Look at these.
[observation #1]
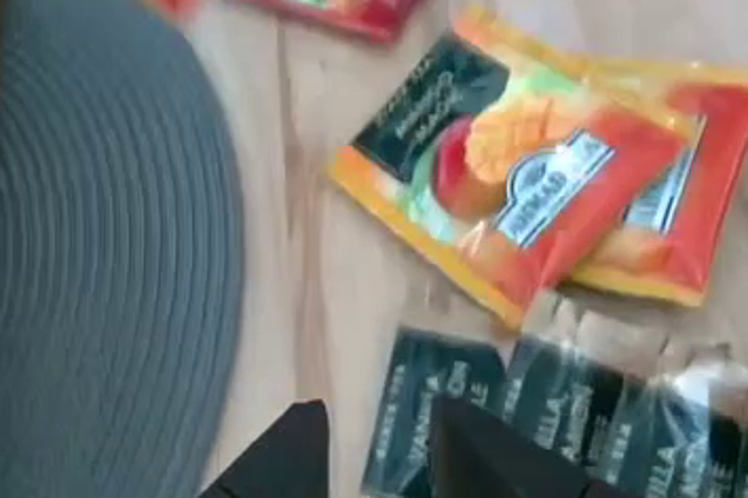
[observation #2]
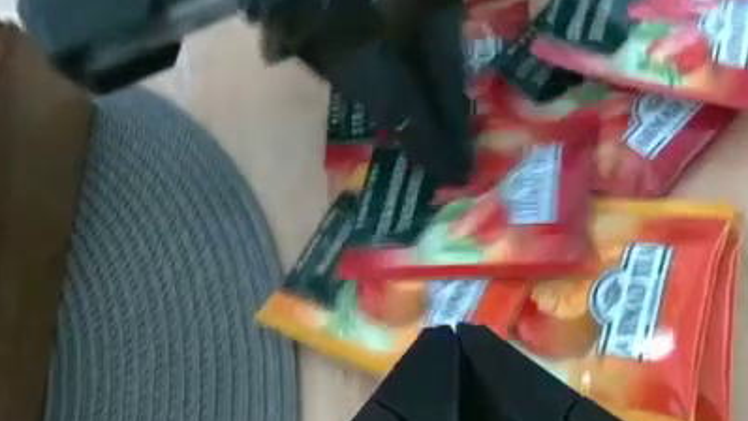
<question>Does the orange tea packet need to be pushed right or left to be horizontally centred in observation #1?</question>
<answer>left</answer>
